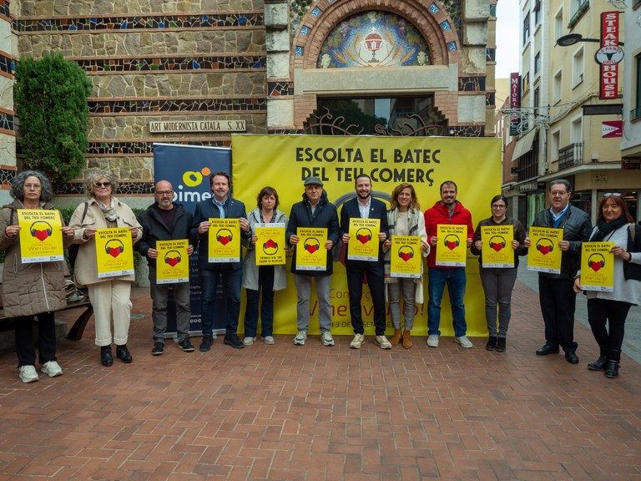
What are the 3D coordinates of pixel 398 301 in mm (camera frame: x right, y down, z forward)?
(1027, 796, 6133)

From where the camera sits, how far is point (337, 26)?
9961mm

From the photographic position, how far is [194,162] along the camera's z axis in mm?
6449

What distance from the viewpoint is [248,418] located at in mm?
3947

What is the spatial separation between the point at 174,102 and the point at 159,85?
510 millimetres

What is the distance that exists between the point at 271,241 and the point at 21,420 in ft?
10.3

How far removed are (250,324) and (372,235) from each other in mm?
2004

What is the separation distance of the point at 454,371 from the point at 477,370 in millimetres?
272

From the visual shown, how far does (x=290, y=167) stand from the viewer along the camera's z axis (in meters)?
6.57

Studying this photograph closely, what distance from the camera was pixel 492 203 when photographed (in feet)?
19.4

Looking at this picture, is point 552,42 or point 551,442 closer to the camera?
point 551,442

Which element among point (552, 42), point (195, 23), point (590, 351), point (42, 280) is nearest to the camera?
point (42, 280)

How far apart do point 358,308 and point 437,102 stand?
552cm

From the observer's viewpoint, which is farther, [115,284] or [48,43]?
[48,43]

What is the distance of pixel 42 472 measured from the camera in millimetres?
3166

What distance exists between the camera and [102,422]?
3.89 metres

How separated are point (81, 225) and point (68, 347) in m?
1.94

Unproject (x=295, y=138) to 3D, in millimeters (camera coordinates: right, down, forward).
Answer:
(-346, -1436, 6543)

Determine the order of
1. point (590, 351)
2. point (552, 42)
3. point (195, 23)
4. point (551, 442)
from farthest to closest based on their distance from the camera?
point (552, 42) → point (195, 23) → point (590, 351) → point (551, 442)

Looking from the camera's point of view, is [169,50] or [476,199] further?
[169,50]

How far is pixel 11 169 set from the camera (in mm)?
7992

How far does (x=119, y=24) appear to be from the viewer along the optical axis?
35.0ft

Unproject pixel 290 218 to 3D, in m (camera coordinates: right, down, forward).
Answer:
(-0.40, -0.29, 6.05)
